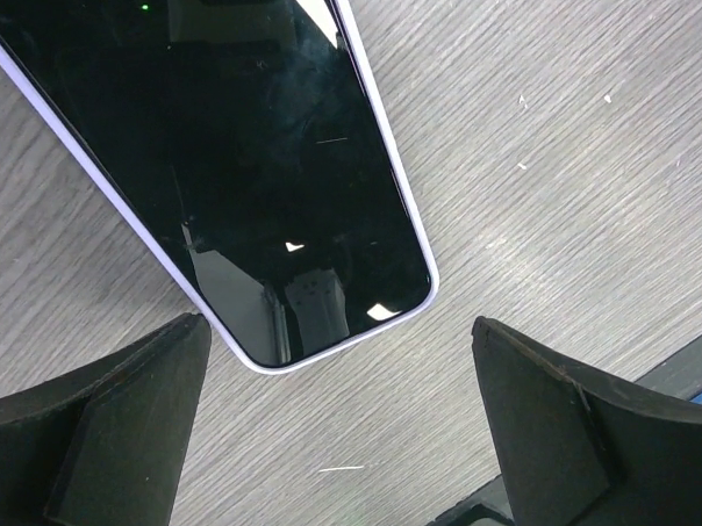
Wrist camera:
### What depth would a depth sensor at the camera report for the point at (279, 152)? Roughly is fine.
13 centimetres

### What's the depth of the point at (306, 397) in this frame? Roughly is fine.
20 centimetres

### Depth estimate for the point at (162, 396), please. Roughly is fine.
11 centimetres

